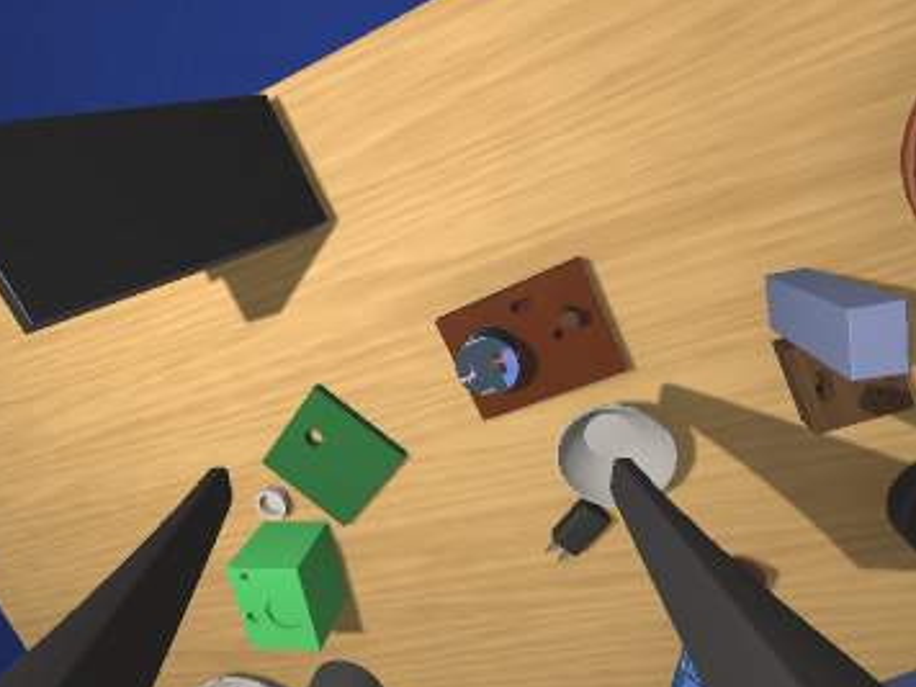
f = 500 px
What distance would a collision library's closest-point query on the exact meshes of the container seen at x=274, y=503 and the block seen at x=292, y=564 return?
~12mm.

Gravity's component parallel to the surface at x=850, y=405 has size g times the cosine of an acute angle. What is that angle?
~89°.

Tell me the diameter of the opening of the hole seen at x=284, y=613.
~36mm.

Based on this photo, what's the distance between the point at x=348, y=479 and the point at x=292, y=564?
~87mm.

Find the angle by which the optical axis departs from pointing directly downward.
~20°.

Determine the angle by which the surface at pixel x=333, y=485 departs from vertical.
~90°.

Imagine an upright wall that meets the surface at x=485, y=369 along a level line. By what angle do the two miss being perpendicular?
~0°.

